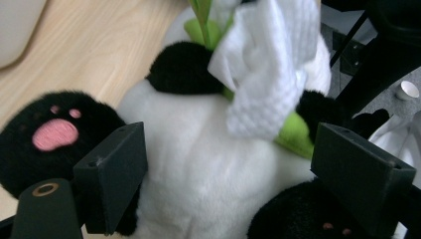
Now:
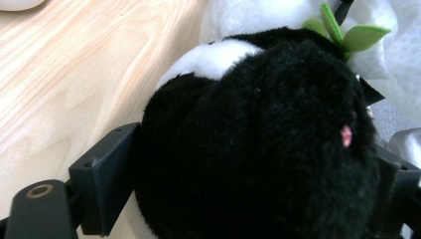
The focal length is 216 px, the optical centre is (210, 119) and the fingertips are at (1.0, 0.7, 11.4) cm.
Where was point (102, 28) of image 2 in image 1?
[72, 67]
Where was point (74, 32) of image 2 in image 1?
[49, 75]
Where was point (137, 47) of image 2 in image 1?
[104, 77]
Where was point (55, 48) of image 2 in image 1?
[32, 92]
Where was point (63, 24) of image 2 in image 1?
[38, 71]
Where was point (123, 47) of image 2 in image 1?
[92, 79]
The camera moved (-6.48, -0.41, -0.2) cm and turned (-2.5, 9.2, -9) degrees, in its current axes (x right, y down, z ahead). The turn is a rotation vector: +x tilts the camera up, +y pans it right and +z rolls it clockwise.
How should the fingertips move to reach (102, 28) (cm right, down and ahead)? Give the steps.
In image 1: (72, 67)
Lens distortion: small
With the camera's turn undone = (72, 67) rotated by (2.5, -9.2, 9) degrees = (27, 23)
Shift in x = 27 - 102 = -75 px
Pixels from centre = 27 - 210 = -183 px
Depth = (focal length × move right - pixels from centre × move ahead) / shift = (216 × (-6.48) - (-183) × (-0.2)) / (-75) = (-1399.68 - 36.6) / (-75) = -1436.28 / (-75) = 19.2 cm
Right of the camera = (x - centre x) × depth / focal length = (102 - 210) × 19.2 / 216 = -9.6 cm
Down from the camera = (y - centre y) × depth / focal length = (28 - 119) × 19.2 / 216 = -8.1 cm
Offset = (right, down, depth) - fingertips = (-9.6, -8.1, 19.2) - (1.0, 0.7, 11.4) = (-10.6, -8.8, 7.8) cm
Between the fingers? no
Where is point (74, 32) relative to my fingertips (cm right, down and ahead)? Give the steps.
In image 1: (49, 75)
Lens distortion: small
With the camera's turn undone = (49, 75) rotated by (2.5, -9.2, 9) degrees = (-4, 26)
Shift in x = -4 - 74 = -78 px
Pixels from centre = -4 - 210 = -214 px
Depth = (focal length × move right - pixels from centre × move ahead) / shift = (216 × (-6.48) - (-214) × (-0.2)) / (-78) = (-1399.68 - 42.8) / (-78) = -1442.48 / (-78) = 18.5 cm
Right of the camera ≈ -11.7 cm
Down from the camera ≈ -7.6 cm
Offset = (right, down, depth) - fingertips = (-11.7, -7.6, 18.5) - (1.0, 0.7, 11.4) = (-12.7, -8.3, 7.1) cm
Between the fingers? no
